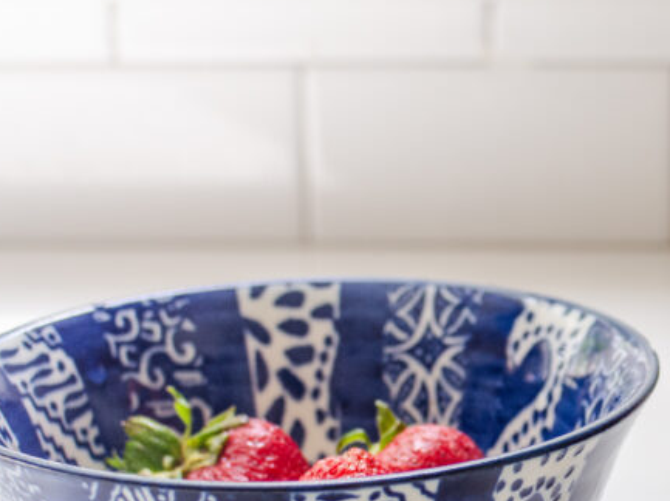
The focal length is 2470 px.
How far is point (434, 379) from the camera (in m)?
0.64
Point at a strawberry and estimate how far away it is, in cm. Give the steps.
Location: (208, 447)
Opposite edges: (126, 443), (305, 460)
Span in the image = √((305 - 126)² + (460 - 443)²) = 180 px
Physical span ≈ 4.4 cm
Distance from the camera = focal length × physical span / span in the image = 2470 × 4.4 / 180 = 60.4 cm
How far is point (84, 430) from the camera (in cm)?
60.5
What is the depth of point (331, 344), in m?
0.64
